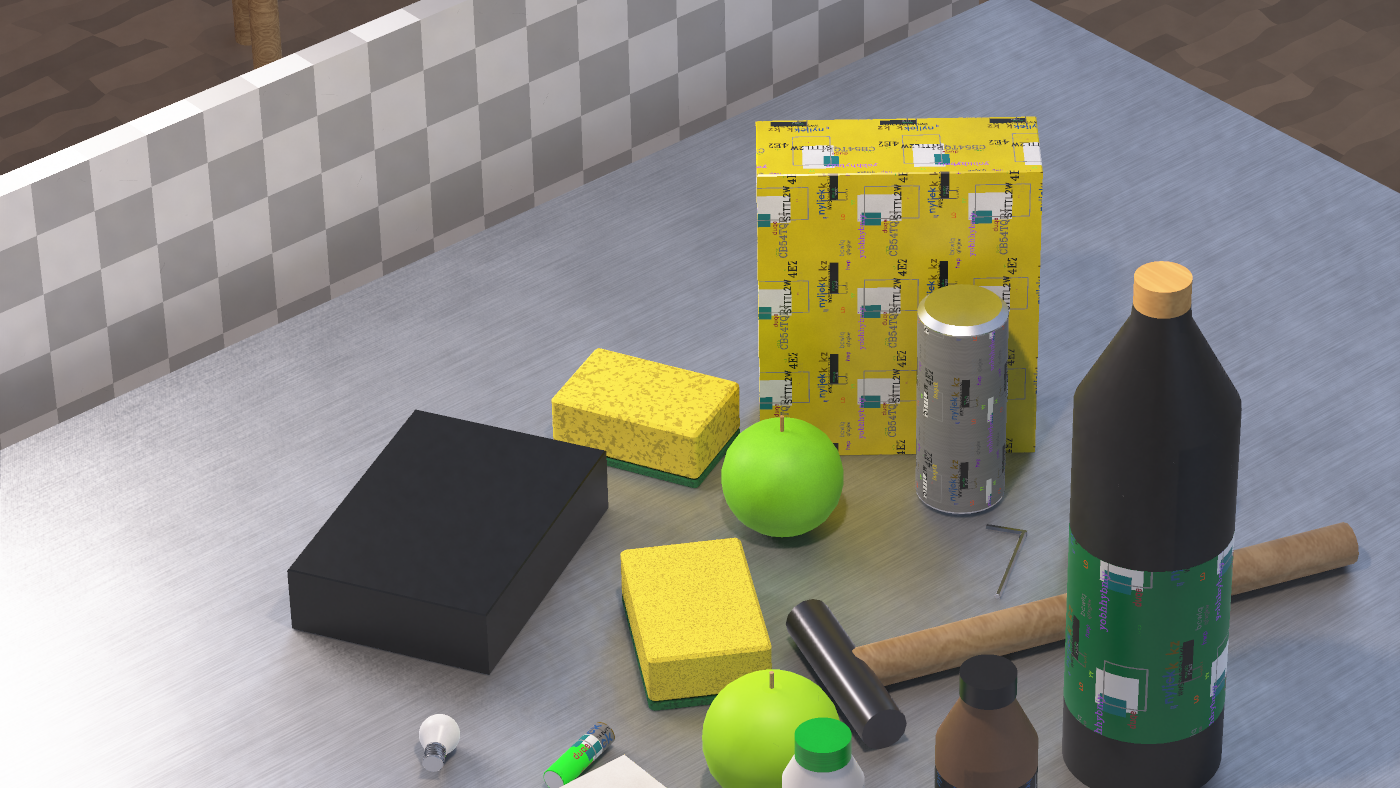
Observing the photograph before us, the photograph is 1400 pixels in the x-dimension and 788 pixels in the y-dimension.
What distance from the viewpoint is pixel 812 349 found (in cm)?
273.6

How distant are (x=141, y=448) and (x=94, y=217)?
0.149m

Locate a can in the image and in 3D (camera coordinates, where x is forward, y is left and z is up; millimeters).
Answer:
[961, 399], at (2675, -152, -3)

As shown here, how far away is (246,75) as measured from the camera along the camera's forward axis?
2.890 metres

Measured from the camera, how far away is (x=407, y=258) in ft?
9.938

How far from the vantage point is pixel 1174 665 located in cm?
245.3

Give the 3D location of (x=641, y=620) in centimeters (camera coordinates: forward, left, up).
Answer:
(258.7, 3.3, -12.7)

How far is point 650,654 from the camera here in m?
2.560

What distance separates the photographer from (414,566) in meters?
2.622

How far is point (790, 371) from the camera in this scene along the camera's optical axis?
9.006 feet

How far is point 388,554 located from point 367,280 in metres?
0.417

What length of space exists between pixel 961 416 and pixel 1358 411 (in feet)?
0.919

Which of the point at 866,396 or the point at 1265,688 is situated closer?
the point at 1265,688

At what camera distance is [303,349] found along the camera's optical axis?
2.887m

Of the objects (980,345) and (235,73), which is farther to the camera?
(235,73)

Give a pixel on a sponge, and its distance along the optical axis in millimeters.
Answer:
[692,620], 2586 millimeters

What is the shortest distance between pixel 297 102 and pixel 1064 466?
1.780 feet

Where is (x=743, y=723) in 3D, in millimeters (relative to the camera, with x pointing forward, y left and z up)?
(2466, -23, -177)

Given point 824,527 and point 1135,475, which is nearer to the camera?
point 1135,475
